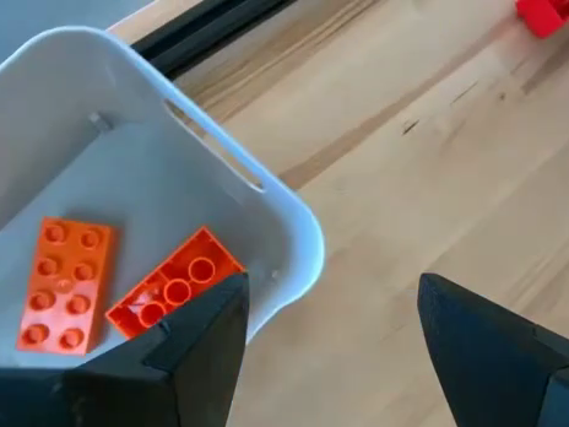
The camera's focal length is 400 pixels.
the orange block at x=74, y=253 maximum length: 64 mm
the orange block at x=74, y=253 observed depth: 197 mm
